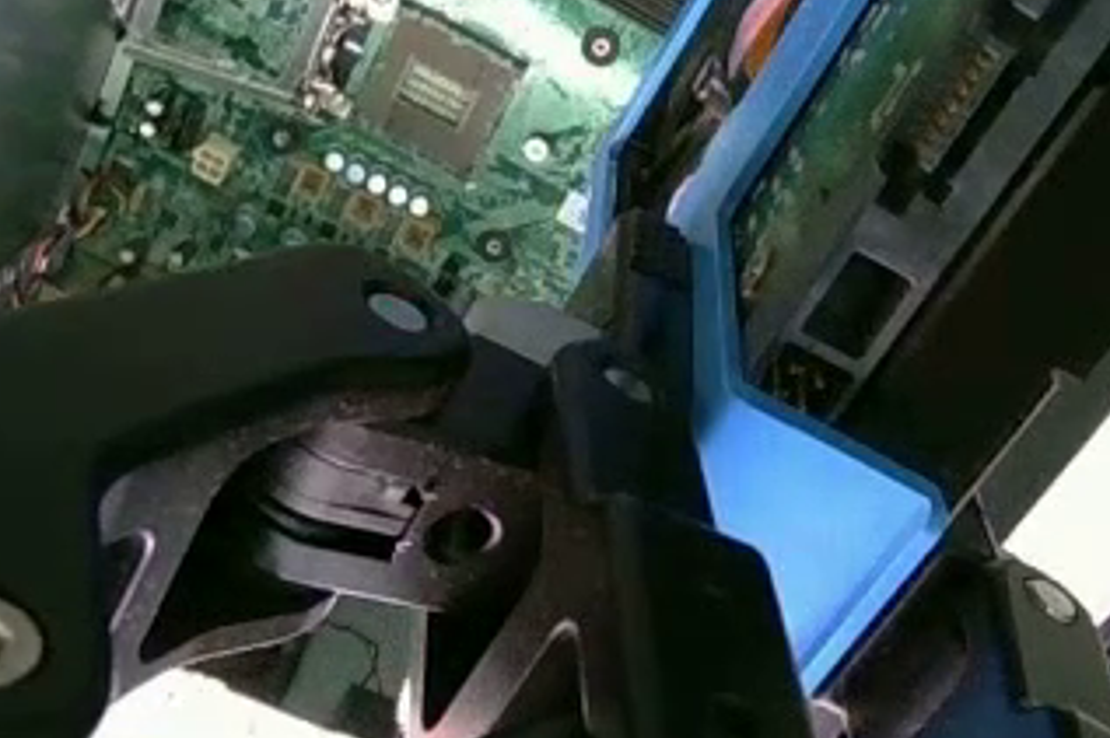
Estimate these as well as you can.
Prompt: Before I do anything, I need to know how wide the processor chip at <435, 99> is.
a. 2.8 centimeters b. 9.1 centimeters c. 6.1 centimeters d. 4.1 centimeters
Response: d

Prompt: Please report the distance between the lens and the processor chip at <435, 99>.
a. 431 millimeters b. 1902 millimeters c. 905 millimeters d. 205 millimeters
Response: a

